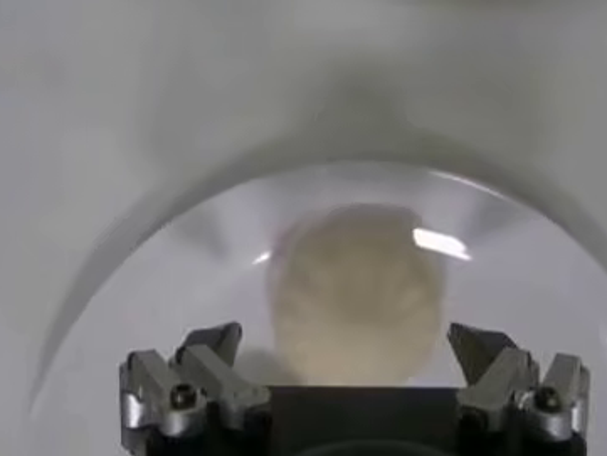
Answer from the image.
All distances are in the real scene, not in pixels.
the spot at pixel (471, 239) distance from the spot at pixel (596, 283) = 7 cm
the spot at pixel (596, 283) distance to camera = 27 cm
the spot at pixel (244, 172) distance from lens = 28 cm
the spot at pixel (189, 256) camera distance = 26 cm
